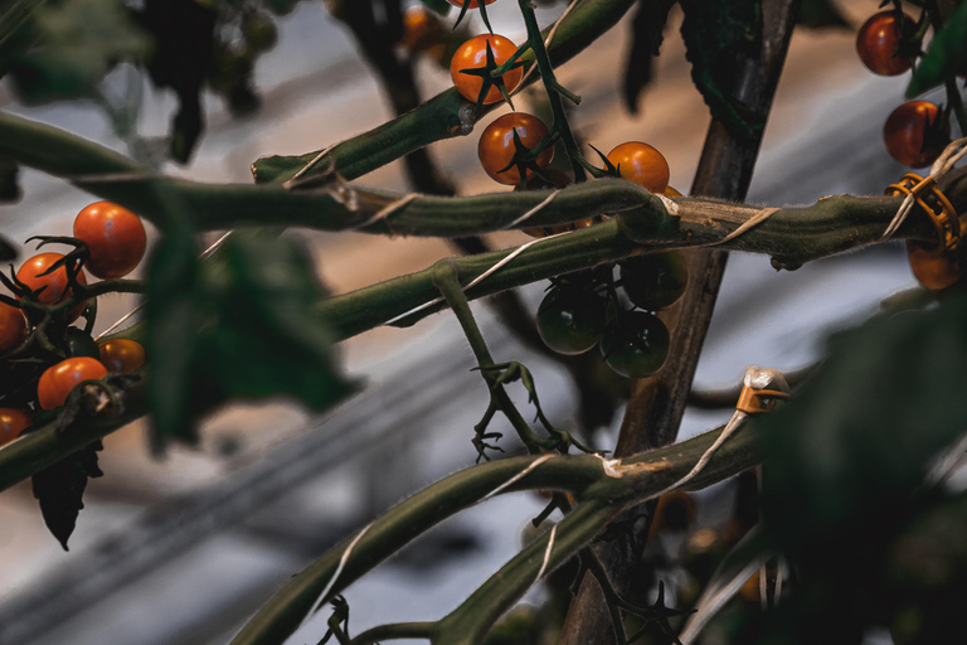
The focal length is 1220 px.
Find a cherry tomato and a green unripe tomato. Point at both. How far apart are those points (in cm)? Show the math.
Cherry tomato: pixel (111, 238), depth ≈ 43.0 cm
Green unripe tomato: pixel (636, 345), depth ≈ 46.9 cm
Gap in the image plane ≈ 19.3 cm
Depth gap = 46.9 − 43.0 = 3.9 cm
Distance = √(gap in the image plane² + depth gap²) = √(19.3² + 3.9²) = 19.7 cm
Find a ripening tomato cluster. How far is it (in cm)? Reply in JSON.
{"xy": [913, 116], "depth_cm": 53.2}
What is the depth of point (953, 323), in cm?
28.3
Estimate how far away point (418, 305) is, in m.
0.410
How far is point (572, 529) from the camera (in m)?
0.393
